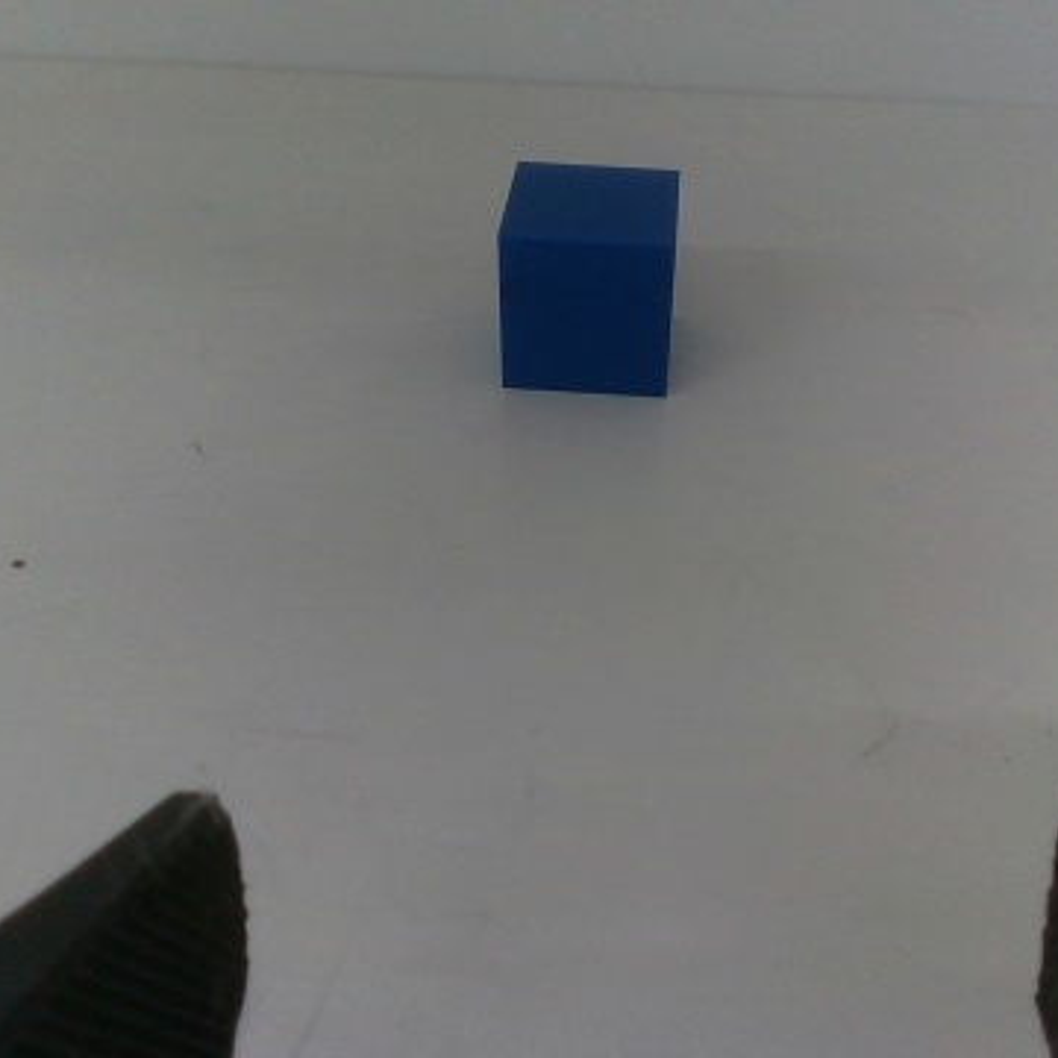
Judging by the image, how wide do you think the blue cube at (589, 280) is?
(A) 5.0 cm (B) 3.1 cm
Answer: (A)
